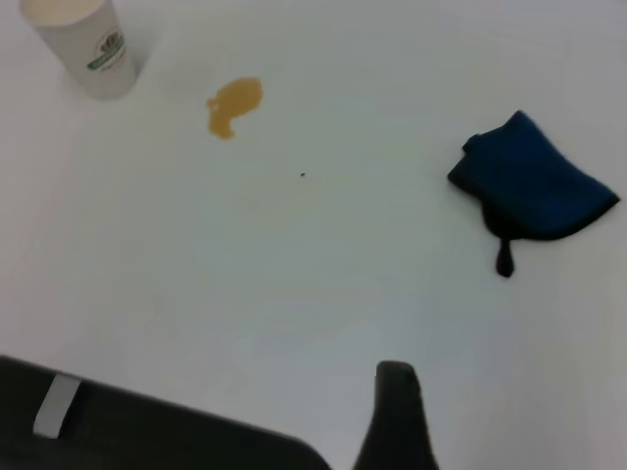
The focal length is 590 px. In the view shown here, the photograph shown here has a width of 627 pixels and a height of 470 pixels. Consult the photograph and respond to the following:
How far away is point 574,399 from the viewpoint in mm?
461

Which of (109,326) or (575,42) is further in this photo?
(575,42)

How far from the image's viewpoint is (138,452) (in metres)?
0.475

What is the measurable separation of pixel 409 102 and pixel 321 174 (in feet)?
0.412

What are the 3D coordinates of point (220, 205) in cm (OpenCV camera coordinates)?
(-8.4, -3.4, 57.2)

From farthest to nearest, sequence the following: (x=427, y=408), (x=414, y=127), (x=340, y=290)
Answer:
(x=414, y=127) > (x=340, y=290) > (x=427, y=408)

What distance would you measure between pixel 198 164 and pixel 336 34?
223 millimetres

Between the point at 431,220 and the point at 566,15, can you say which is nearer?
the point at 431,220

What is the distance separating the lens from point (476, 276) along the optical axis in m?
0.516

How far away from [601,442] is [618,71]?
380 mm

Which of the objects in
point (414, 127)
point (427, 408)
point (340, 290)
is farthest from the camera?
point (414, 127)

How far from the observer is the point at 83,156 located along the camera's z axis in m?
0.614

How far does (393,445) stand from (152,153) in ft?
1.831

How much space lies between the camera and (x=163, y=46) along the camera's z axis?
0.684 meters

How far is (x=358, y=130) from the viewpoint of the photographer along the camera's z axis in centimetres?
60.4

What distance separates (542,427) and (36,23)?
0.548 meters

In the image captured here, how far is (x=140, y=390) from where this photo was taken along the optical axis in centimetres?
49.1

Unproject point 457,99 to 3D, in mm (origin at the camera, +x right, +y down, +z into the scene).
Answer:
(153, -145, 614)

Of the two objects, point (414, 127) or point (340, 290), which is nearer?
point (340, 290)

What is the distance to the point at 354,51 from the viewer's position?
659 mm

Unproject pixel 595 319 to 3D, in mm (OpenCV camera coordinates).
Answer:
(234, 65, 490)

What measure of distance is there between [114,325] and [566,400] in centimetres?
37.4

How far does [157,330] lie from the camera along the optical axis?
514 millimetres
